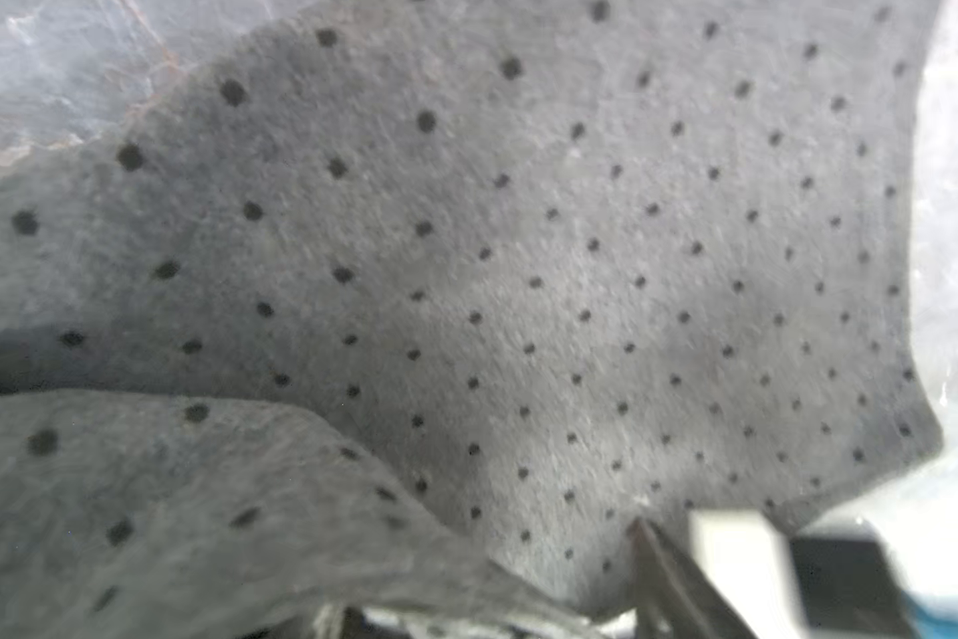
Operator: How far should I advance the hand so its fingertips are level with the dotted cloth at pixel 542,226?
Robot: 70 mm.
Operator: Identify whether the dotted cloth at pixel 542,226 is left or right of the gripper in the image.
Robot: Right.
